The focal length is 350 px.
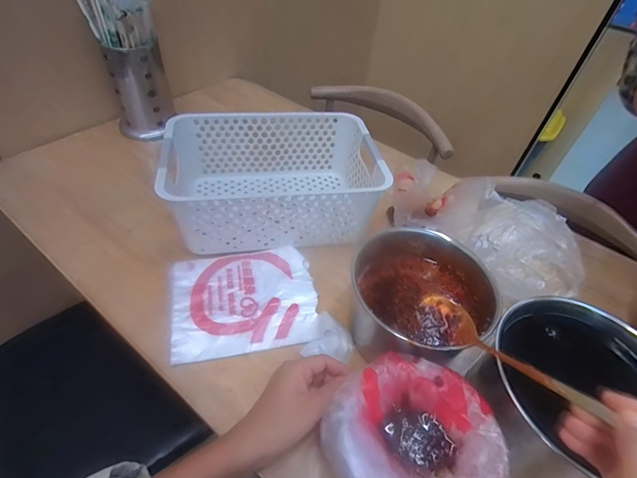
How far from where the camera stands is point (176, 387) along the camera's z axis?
382mm

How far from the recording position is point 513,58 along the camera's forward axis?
46.93 inches

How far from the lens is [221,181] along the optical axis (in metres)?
0.609

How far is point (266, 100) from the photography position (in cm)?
87.2

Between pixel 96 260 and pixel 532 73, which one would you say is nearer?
pixel 96 260

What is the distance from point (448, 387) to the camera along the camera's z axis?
334mm

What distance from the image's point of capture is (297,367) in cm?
34.3

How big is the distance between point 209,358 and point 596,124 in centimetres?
199.1

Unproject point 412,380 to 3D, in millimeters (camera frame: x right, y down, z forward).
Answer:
(90, 136, 338)

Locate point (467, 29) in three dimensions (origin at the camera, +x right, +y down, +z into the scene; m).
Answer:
(0.512, -0.717, 1.206)

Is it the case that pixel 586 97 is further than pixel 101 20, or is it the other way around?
pixel 586 97

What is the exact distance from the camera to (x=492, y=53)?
1213 mm

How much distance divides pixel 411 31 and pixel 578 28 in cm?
50.1

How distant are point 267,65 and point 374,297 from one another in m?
0.935

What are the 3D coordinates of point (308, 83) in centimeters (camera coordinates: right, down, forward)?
(-3.4, -54.4, 123.1)

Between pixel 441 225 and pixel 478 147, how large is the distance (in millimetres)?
991

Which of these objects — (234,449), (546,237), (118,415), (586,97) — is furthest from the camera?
(586,97)

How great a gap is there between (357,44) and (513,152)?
68.6cm

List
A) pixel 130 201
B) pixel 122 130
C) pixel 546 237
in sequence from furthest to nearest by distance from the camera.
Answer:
1. pixel 130 201
2. pixel 122 130
3. pixel 546 237

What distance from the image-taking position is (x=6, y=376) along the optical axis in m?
0.702

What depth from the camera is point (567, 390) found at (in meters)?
0.247

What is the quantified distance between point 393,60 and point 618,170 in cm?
85.0

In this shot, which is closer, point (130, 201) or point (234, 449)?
point (234, 449)
